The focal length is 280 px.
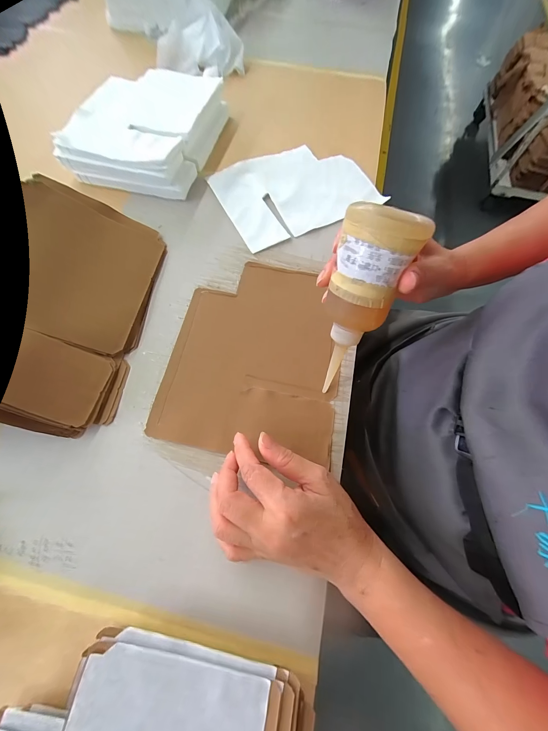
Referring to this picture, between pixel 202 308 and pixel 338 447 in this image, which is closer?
pixel 338 447

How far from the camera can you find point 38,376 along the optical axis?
0.892 feet

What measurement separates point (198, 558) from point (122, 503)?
0.291 ft

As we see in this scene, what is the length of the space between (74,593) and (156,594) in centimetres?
7.1

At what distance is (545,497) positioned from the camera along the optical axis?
0.540 feet

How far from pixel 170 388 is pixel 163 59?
67.8cm

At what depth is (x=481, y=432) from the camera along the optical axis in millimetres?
201

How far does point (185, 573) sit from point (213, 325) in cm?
25.0

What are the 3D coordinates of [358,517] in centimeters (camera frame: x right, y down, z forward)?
(7.0, 12.6, 23.0)

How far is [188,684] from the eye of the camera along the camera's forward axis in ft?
0.649

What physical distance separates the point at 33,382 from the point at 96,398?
0.054 m

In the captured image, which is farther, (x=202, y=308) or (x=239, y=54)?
(x=239, y=54)

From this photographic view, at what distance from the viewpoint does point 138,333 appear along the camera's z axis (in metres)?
0.331

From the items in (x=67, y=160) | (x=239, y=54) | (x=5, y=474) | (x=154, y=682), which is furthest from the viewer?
(x=239, y=54)

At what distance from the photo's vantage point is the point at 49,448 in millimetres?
280

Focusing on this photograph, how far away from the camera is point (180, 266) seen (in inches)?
14.73

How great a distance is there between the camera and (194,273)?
0.369 metres

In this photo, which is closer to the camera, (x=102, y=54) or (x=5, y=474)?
(x=5, y=474)

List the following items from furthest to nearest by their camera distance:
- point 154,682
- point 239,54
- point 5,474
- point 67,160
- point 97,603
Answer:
point 239,54 > point 67,160 > point 5,474 > point 97,603 > point 154,682

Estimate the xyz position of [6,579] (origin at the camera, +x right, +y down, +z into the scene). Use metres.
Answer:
(-0.230, 0.184, 0.239)

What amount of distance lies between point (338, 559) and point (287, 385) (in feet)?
0.540

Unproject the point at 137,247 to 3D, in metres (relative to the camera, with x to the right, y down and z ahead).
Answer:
(-0.178, -0.153, 0.361)

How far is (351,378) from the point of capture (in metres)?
0.315
